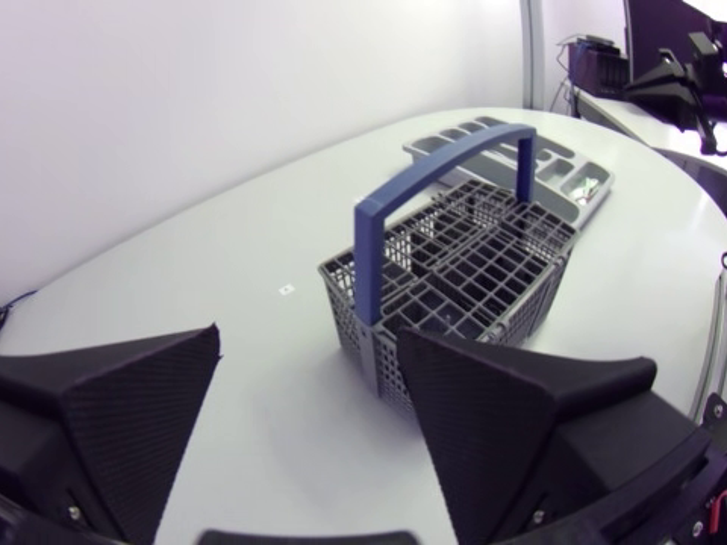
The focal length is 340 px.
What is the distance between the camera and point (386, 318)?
0.245 metres

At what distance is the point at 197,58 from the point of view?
0.514 m

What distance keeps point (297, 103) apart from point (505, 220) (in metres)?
0.595

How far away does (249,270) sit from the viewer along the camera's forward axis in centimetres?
48.7

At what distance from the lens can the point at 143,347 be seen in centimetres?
6.4

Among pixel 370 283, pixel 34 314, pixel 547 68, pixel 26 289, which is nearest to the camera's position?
pixel 370 283

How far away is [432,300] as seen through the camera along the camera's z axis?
0.855ft

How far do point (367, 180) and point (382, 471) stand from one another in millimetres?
519

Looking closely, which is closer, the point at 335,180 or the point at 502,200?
the point at 502,200

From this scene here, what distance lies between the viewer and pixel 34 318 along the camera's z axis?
17.03 inches

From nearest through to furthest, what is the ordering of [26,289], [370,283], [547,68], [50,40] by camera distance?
1. [370,283]
2. [50,40]
3. [26,289]
4. [547,68]

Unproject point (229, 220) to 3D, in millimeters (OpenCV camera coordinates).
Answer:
(-249, -97, 602)

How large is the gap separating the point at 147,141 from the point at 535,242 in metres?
0.669

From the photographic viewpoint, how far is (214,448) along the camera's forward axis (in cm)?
28.6

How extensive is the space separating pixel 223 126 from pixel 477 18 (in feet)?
3.084

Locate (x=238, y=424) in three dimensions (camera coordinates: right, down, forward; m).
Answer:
(-0.120, 0.157, 0.308)

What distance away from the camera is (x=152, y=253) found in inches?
21.68

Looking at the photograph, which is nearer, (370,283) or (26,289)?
(370,283)

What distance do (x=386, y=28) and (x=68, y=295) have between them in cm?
98.0

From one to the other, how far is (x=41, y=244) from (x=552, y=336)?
88.8 cm

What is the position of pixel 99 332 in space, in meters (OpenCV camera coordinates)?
(-0.399, 0.102, 0.408)

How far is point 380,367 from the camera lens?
0.909 feet

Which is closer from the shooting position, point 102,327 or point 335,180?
point 102,327
